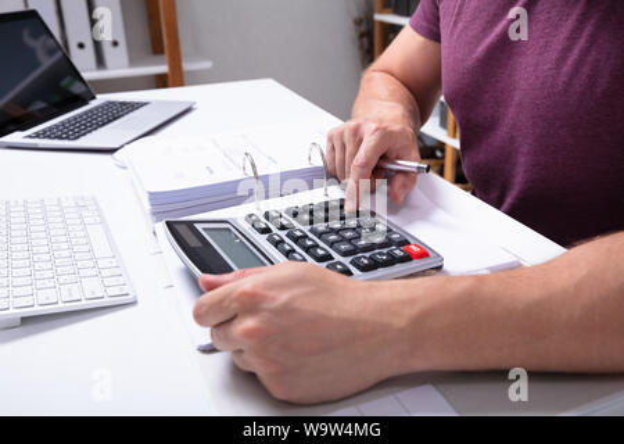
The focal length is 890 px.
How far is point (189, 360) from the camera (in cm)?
60.6
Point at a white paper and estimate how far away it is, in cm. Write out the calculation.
Pixel: (219, 156)
Opposite edges: (131, 167), (325, 142)
Apparent size = sqrt((325 - 131)^2 + (167 - 142)^2) = 196 px
True size ≈ 19.0 cm
Distance = focal length * true size / apparent size = 890 * 19.0 / 196 = 86.3 cm
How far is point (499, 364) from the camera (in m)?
0.575
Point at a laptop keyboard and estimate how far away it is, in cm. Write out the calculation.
Pixel: (88, 121)
Opposite edges: (27, 138), (147, 101)
Apparent size = sqrt((147 - 27)^2 + (138 - 101)^2) = 126 px
True size ≈ 14.8 cm
Distance = focal length * true size / apparent size = 890 * 14.8 / 126 = 104.5 cm
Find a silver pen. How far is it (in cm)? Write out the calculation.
Pixel: (404, 167)
Opposite edges: (377, 164), (430, 169)
Apparent size = sqrt((430 - 377)^2 + (169 - 164)^2) = 53 px
True size ≈ 4.6 cm
Distance = focal length * true size / apparent size = 890 * 4.6 / 53 = 77.2 cm
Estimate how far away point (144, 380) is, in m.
0.591
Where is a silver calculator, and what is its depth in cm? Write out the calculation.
Pixel: (304, 242)
Opposite edges: (168, 236), (440, 255)
Apparent size = sqrt((440 - 168)^2 + (255 - 236)^2) = 273 px
True size ≈ 20.5 cm
Distance = focal length * true size / apparent size = 890 * 20.5 / 273 = 66.8 cm
